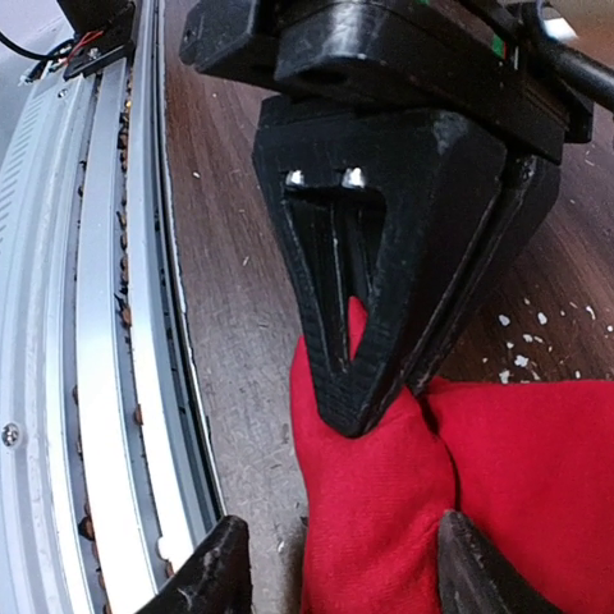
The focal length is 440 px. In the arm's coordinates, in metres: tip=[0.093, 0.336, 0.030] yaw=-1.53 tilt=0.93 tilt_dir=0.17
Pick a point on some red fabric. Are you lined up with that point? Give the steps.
Red fabric: at (601, 485)
Going straight down, the gripper lands at: (342, 537)
Gap right in the image: about 0.069 m
Gap up in the image: about 0.005 m
Image right, in the arm's axes = (cos(yaw), sin(yaw)) = (cos(-1.53), sin(-1.53)) = (0.041, -0.999)
Image up, in the arm's axes = (-sin(yaw), cos(yaw)) = (0.999, 0.041)
Move = gap right * image right + gap up * image up = 0.069 * (0.041, -0.999) + 0.005 * (0.999, 0.041) = (0.008, -0.069) m
New position = tip + move = (0.093, 0.336) + (0.008, -0.069) = (0.101, 0.267) m
Length of the move = sqrt(0.008^2 + (-0.069)^2) = 0.069 m
Lined up (within 0.02 m)? 0.069 >= 0.02, so no
